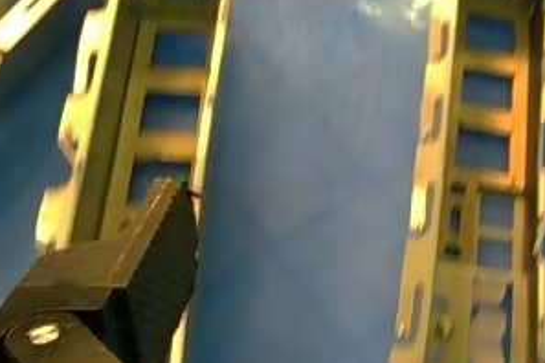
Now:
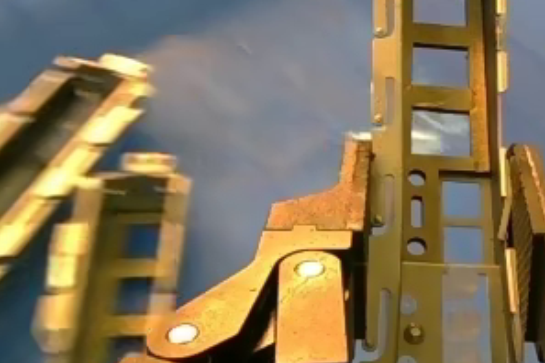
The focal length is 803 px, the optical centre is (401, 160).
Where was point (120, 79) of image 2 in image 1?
out of view
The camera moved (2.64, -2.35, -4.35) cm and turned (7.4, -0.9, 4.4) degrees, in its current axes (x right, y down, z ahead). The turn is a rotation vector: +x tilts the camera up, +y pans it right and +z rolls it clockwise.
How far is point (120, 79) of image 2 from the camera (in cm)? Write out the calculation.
In image 1: out of view, so can't triangulate
Depth by eye ≈ 28.2 cm
